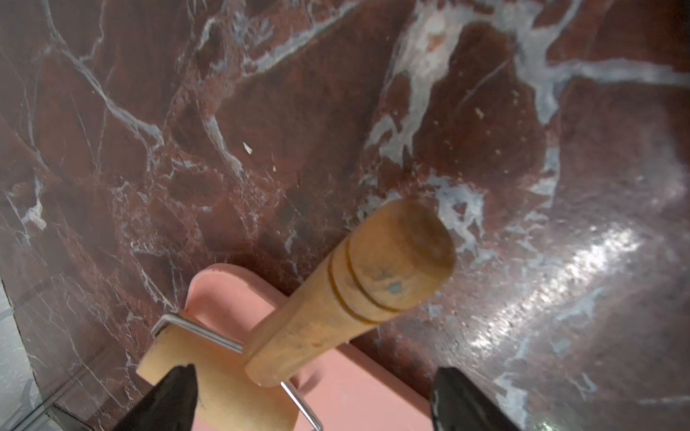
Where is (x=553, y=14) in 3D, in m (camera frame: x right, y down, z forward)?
(0.057, -0.052, 0.091)

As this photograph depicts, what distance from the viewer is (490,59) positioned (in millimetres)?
100

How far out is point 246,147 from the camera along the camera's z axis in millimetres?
145

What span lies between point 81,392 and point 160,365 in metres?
0.451

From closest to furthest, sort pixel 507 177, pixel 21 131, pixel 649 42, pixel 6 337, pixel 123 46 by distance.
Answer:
pixel 649 42
pixel 507 177
pixel 123 46
pixel 21 131
pixel 6 337

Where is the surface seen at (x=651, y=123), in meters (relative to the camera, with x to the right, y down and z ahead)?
(0.084, -0.024, 0.096)

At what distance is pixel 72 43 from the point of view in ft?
0.499

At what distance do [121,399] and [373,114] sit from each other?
479mm

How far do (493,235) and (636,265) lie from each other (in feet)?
0.136

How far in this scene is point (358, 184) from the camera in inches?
5.31

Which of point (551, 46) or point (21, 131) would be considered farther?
point (21, 131)

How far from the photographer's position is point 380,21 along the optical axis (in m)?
0.104

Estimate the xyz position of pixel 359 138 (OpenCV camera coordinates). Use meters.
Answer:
(0.005, -0.029, 0.125)

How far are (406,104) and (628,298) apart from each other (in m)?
0.098

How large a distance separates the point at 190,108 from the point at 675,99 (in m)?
0.173

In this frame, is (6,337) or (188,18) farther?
(6,337)

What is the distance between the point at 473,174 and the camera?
11.8cm

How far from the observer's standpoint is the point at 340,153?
13.1cm

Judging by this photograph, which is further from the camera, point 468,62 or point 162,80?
point 162,80

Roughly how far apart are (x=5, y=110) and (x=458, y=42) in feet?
0.985

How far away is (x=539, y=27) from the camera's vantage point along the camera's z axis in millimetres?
93

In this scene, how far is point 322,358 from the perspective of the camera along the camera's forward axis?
0.627 feet

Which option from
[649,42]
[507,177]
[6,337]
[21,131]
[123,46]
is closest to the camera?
[649,42]
